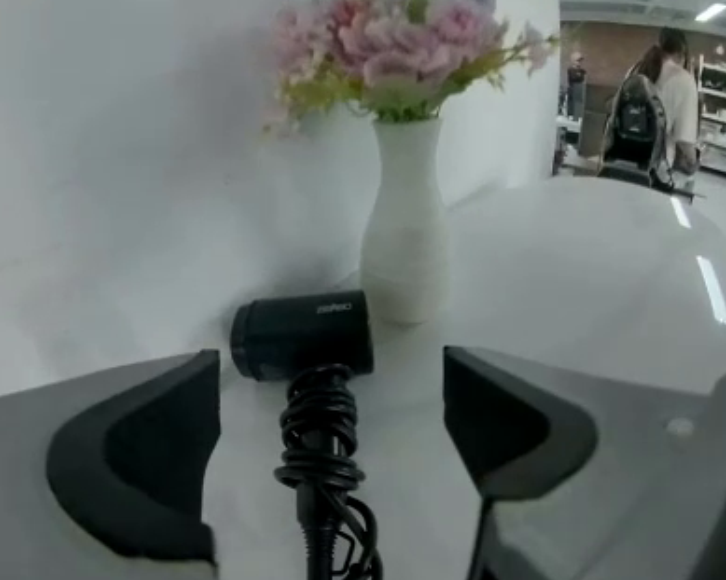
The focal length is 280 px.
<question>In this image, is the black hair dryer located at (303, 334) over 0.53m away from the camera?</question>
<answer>No.</answer>
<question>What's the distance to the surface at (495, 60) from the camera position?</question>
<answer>Approximately 0.122m.</answer>
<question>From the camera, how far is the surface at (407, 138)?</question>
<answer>I'd say 0.186m.</answer>
